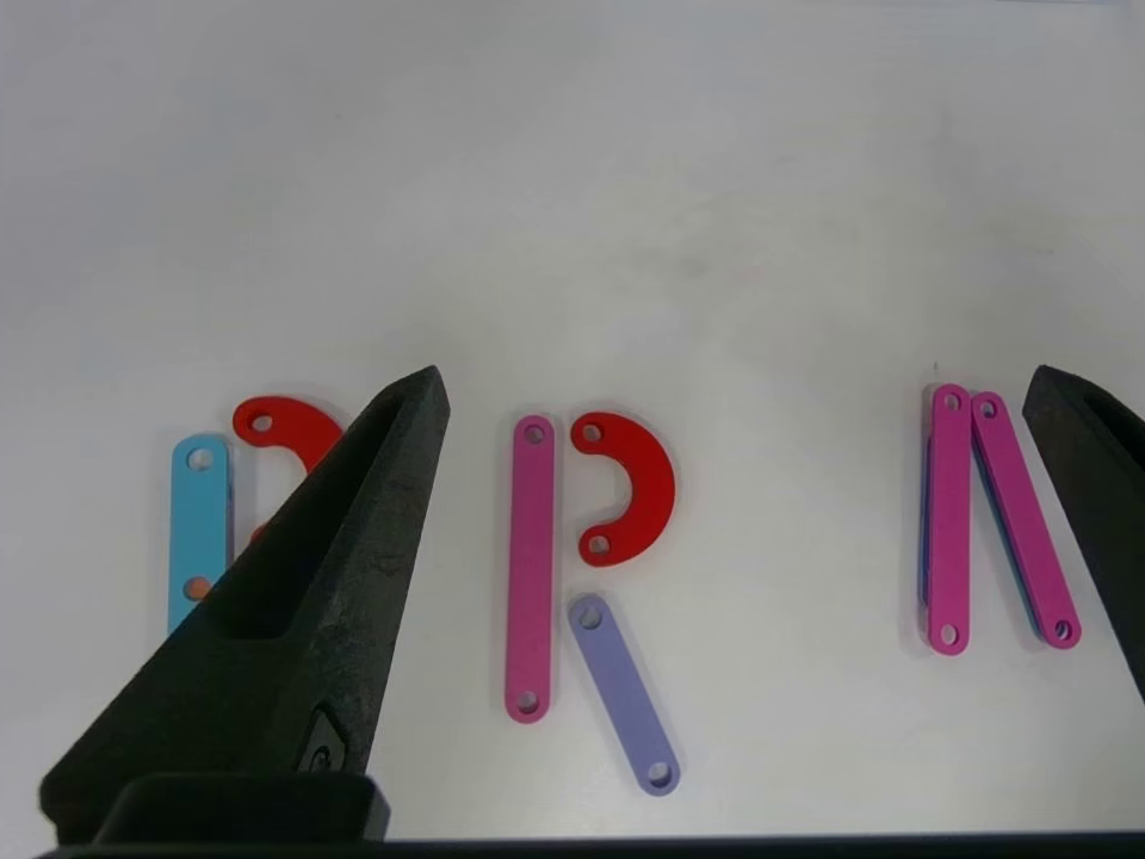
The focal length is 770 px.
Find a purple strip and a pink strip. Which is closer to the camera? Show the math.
Purple strip: pixel (619, 684), depth ≈ 32.5 cm
Pink strip: pixel (1053, 612), depth ≈ 36.8 cm
Depths: 32.5 < 36.8
Answer: purple strip
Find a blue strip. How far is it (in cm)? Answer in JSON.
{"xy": [199, 457], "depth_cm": 30.9}
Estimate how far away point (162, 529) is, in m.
0.307
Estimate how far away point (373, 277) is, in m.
0.349
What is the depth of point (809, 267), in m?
0.397
